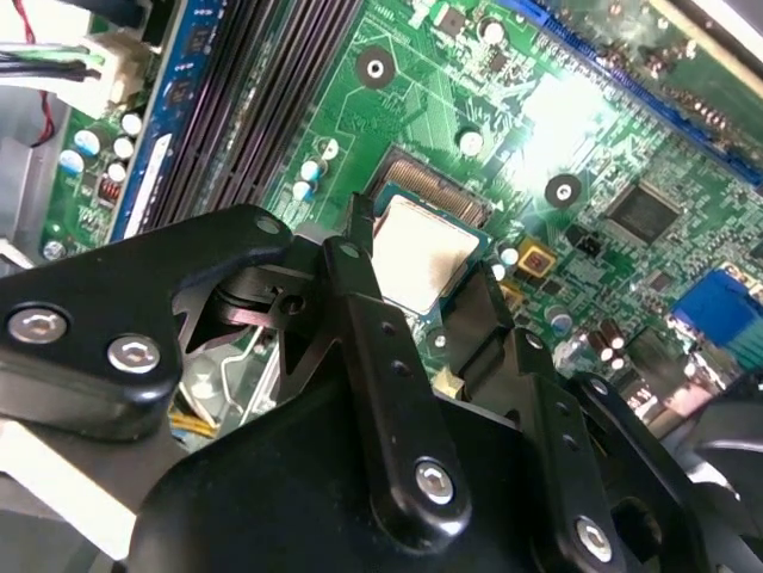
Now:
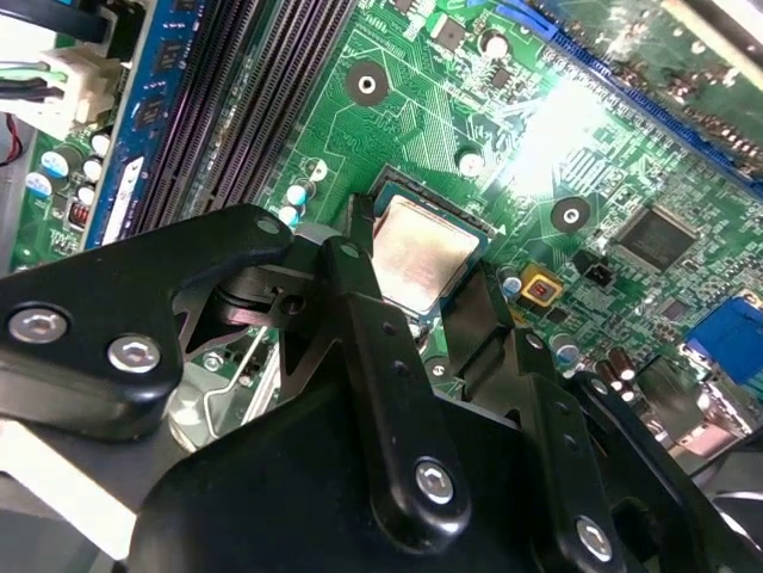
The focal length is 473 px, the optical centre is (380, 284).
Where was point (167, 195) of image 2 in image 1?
[190, 172]
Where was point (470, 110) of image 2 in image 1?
[469, 93]
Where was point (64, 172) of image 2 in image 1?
[96, 150]
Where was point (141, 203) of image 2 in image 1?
[165, 179]
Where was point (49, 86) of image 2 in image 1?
[88, 68]
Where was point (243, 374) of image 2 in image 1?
[258, 343]
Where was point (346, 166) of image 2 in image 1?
[356, 145]
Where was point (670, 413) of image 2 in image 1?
[658, 380]
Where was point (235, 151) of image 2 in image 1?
[253, 130]
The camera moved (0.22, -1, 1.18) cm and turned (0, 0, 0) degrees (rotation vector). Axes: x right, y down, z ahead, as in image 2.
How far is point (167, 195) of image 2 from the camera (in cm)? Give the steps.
Match in image 1: (190, 172)
Lens distortion: small
Corrected for the turn = (190, 172) rotated by (0, 0, 0) degrees = (190, 172)
Shift in x = 190 - 167 = 23 px
Pixels from centre = 190 - 380 = -190 px
Depth = (focal length × move right - pixels from centre × move ahead) / shift = (473 × 0.22 - (-190) × 1.18) / 23 = (104.06 - (-224.2)) / 23 = 328.26 / 23 = 14.3 cm
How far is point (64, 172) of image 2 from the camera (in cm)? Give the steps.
Match in image 1: (96, 150)
Lens distortion: small
Corrected for the turn = (96, 150) rotated by (0, 0, 0) degrees = (96, 150)
Shift in x = 96 - 64 = 32 px
Pixels from centre = 96 - 380 = -284 px
Depth = (focal length × move right - pixels from centre × move ahead) / shift = (473 × 0.22 - (-284) × 1.18) / 32 = (104.06 - (-335.12)) / 32 = 439.18 / 32 = 13.7 cm
